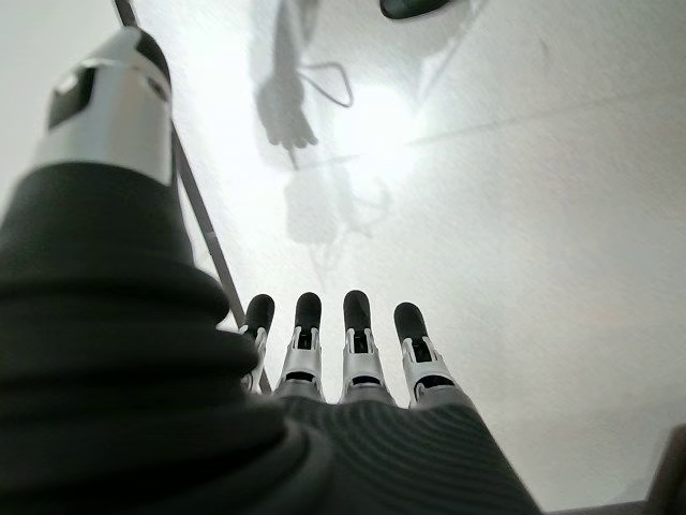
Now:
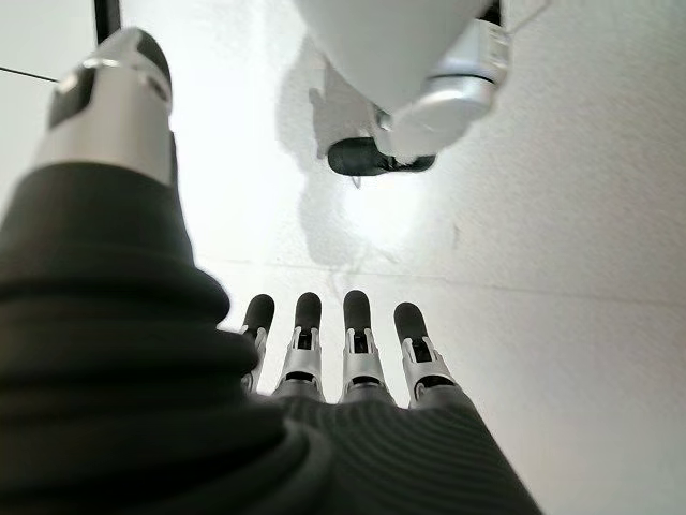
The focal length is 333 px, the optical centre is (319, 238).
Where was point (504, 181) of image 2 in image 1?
out of view
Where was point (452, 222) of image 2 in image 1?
[540, 39]
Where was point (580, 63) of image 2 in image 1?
out of view
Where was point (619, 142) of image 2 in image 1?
out of view
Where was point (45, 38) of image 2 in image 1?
out of view
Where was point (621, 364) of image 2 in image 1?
out of view
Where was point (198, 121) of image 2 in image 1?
out of view
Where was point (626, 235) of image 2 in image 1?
out of view
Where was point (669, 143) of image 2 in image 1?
out of view
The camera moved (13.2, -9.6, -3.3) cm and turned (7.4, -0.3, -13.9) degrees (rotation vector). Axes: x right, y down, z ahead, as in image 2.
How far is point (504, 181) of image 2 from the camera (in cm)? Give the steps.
In image 1: out of view, so can't triangulate
Depth by eye ≈ 46.4 cm
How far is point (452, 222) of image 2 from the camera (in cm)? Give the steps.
In image 1: (540, 39)
Lens distortion: too large to triangulate
Depth by eye ≈ 49.0 cm
